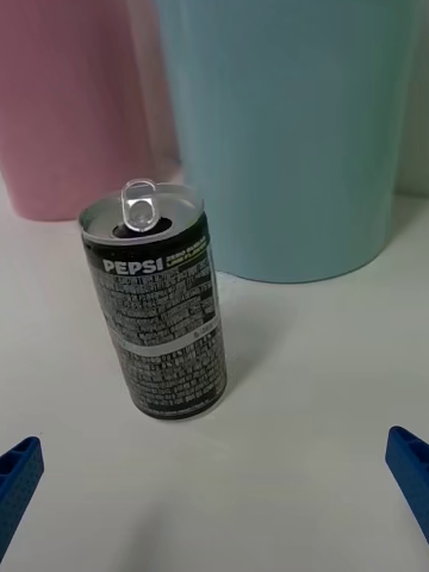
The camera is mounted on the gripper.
Q1. Can you tell me which is farther away, the spot at pixel 78,293 or the spot at pixel 53,215?
(A) the spot at pixel 78,293
(B) the spot at pixel 53,215
A1. (B) the spot at pixel 53,215

Q2. which is nearer, the spot at pixel 261,38 or the spot at pixel 148,39
(A) the spot at pixel 148,39
(B) the spot at pixel 261,38
A2. (B) the spot at pixel 261,38

Q3. Tell me: the spot at pixel 278,527 or the spot at pixel 156,418, which is nearer the camera?
(A) the spot at pixel 156,418
(B) the spot at pixel 278,527
A3. (B) the spot at pixel 278,527

